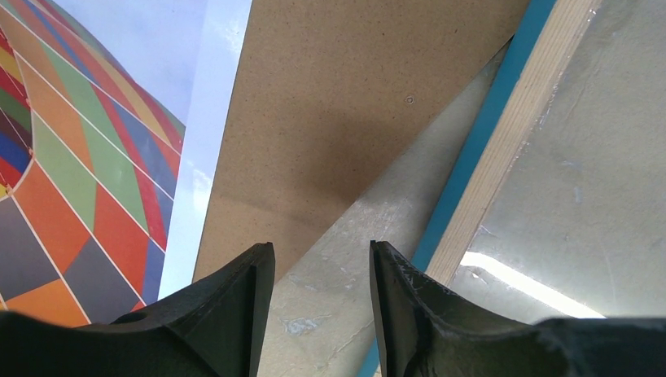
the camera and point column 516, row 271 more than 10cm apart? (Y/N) Y
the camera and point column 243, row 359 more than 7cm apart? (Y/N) Y
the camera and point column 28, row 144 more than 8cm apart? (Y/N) Y
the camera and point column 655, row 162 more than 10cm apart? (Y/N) Y
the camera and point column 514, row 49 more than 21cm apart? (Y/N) N
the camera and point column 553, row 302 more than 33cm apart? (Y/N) N
